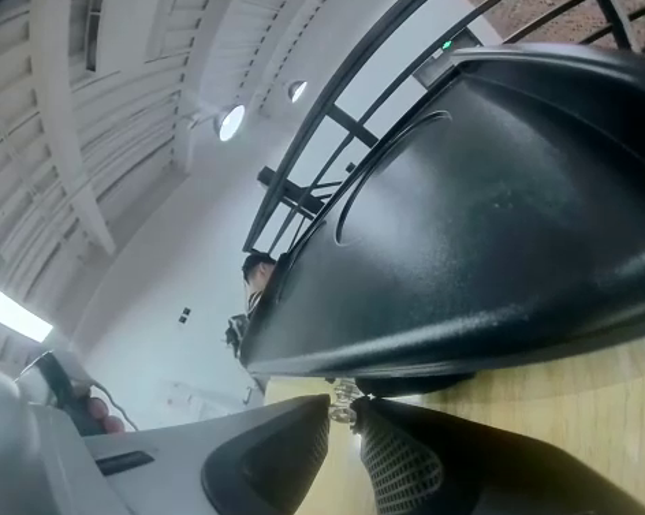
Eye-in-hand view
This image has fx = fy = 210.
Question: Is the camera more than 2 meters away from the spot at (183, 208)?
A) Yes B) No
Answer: A

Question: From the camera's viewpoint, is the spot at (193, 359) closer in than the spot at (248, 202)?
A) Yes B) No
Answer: A

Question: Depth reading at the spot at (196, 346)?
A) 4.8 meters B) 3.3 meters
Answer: B

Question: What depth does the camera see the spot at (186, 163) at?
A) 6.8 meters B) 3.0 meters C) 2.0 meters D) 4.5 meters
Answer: D

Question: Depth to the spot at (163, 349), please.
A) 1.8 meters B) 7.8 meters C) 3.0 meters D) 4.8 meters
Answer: C

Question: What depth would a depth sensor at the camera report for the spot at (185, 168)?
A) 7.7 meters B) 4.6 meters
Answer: B

